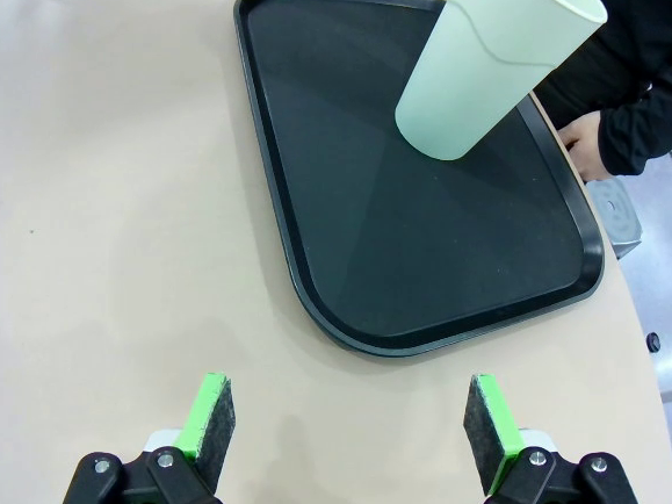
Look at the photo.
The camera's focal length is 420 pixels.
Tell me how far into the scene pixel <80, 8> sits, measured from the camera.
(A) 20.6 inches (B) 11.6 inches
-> (B)
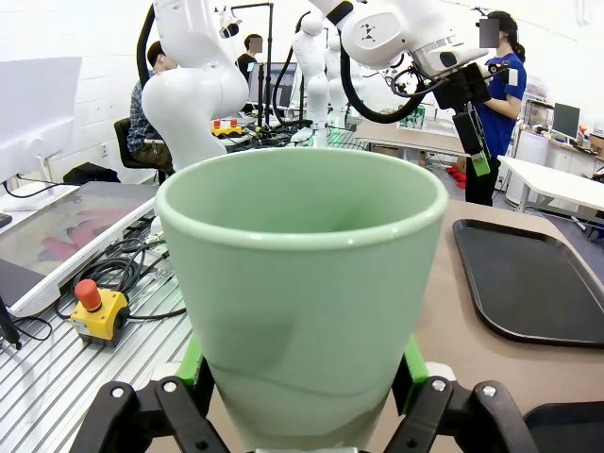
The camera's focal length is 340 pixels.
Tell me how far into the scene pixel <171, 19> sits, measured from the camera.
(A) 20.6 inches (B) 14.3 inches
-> (A)
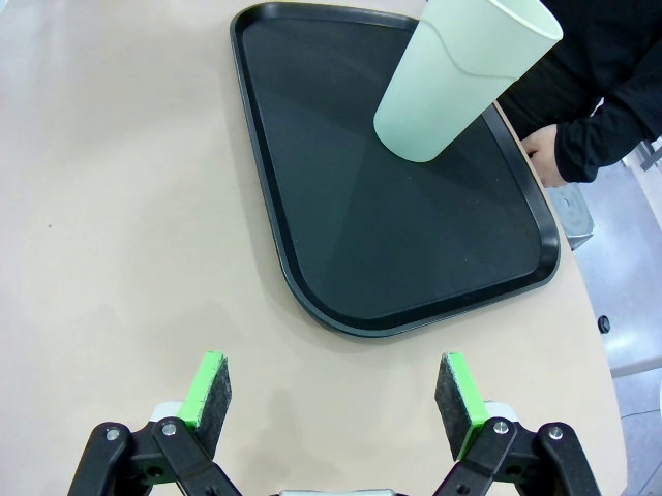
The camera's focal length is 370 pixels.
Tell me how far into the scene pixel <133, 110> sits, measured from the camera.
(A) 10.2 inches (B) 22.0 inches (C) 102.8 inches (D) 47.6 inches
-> (A)
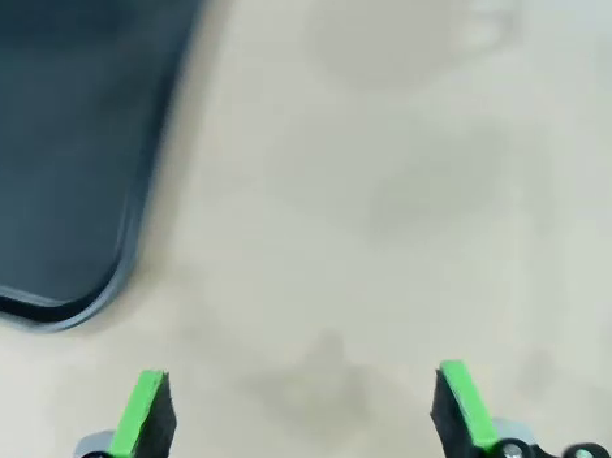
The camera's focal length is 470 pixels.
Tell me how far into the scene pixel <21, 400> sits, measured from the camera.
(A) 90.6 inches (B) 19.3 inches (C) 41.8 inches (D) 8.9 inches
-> (D)
